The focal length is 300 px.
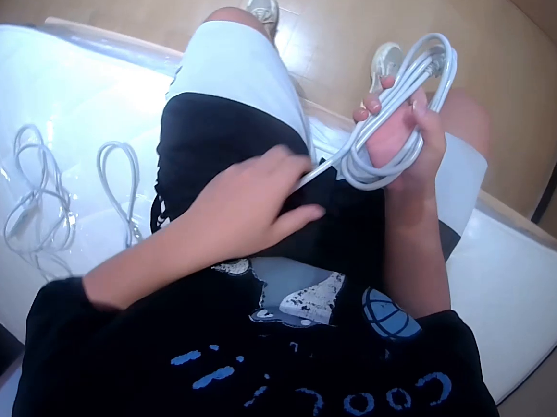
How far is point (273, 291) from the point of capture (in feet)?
1.001

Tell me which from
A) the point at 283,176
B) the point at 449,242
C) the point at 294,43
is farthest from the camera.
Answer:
the point at 294,43

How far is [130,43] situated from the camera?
52.7cm

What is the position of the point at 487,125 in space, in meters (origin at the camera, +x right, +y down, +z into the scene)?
(0.958, -0.349, 1.060)

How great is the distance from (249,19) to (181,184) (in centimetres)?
26.1

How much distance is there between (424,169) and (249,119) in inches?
8.28

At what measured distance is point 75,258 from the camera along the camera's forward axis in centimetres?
56.7

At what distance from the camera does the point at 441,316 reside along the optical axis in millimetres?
336

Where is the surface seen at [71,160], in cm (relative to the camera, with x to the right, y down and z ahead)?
(-41.0, -8.4, 47.4)

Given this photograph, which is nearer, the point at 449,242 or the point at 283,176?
the point at 283,176

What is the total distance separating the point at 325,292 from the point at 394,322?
8.8cm

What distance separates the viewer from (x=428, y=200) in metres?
0.309

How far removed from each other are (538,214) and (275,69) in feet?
4.404

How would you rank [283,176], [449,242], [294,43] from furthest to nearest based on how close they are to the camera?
[294,43] > [449,242] > [283,176]

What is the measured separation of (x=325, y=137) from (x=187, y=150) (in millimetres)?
250

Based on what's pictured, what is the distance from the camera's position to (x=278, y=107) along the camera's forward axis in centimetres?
36.4

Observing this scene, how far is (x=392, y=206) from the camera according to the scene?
0.327 m

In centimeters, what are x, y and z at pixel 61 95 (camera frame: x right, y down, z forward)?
(-43.5, -21.1, 43.9)

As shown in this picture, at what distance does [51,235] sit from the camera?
544 millimetres

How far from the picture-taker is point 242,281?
0.970 ft

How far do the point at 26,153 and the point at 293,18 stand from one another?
84.6 cm
